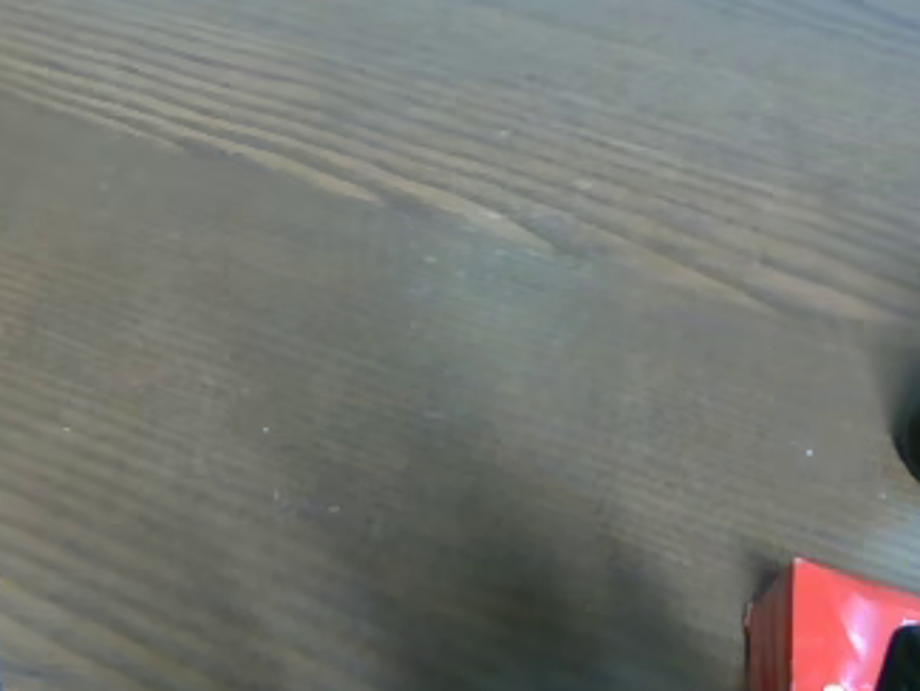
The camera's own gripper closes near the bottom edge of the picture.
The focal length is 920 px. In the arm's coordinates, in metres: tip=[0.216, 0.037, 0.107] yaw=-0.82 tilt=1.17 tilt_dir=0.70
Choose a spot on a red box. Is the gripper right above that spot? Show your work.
Red box: at (822, 621)
Spot straight below the gripper: below the picture
Error right in the picture ≈ 0.102 m
Error up in the picture ≈ 0.052 m
Picture right, in the arm's axes = (cos(yaw), sin(yaw)) = (cos(-0.82), sin(-0.82)) = (0.682, -0.731)
Picture up, in the arm's axes = (-sin(yaw), cos(yaw)) = (0.731, 0.682)
Move = error right * picture right + error up * picture up = 0.102 * (0.682, -0.731) + 0.052 * (0.731, 0.682) = (0.108, -0.039) m
Goal = tip + move = (0.216, 0.037) + (0.108, -0.039) = (0.324, -0.002) m
Length of the move = sqrt(0.108^2 + (-0.039)^2) = 0.115 m
Lined up (within 0.02 m)? 0.115 >= 0.02, so no
